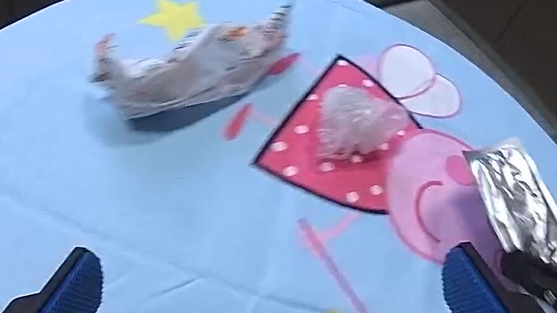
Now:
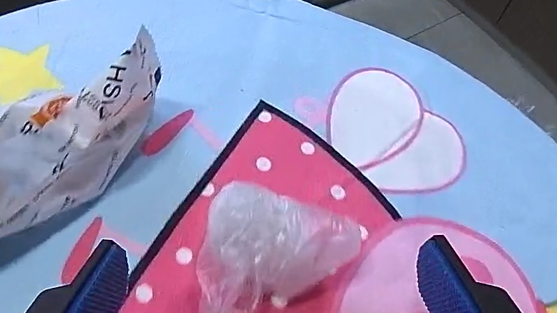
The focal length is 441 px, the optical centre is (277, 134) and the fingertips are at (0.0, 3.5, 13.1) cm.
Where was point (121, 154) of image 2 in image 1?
[263, 68]
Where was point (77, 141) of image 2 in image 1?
[249, 52]
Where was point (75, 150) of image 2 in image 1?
[245, 58]
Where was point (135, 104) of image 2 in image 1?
[280, 38]
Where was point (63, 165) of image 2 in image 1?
[235, 66]
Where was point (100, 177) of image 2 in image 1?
[252, 79]
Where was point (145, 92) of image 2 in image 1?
[287, 32]
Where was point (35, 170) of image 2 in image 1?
[219, 66]
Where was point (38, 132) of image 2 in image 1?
[227, 43]
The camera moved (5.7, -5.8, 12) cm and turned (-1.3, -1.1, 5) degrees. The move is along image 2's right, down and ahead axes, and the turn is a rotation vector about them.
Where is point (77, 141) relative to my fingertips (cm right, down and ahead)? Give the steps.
Match in image 1: (249, 52)
Lens distortion: too large to triangulate
Depth by eye ≈ 14.7 cm
Right of the camera ≈ -7.2 cm
Down from the camera ≈ 0.3 cm
From the fingertips = (right, down, depth) - fingertips = (-7.2, 0.3, 14.7) - (0.0, 3.5, 13.1) = (-7.2, -3.2, 1.6) cm
Between the fingers? no
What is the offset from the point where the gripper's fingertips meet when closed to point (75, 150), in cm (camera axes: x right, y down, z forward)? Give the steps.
Match in image 1: (245, 58)
Lens distortion: too large to triangulate
Depth by eye ≈ 14.8 cm
Right of the camera ≈ -7.3 cm
Down from the camera ≈ 0.6 cm
From the fingertips = (right, down, depth) - fingertips = (-7.3, 0.6, 14.8) - (0.0, 3.5, 13.1) = (-7.3, -2.9, 1.7) cm
Between the fingers? no
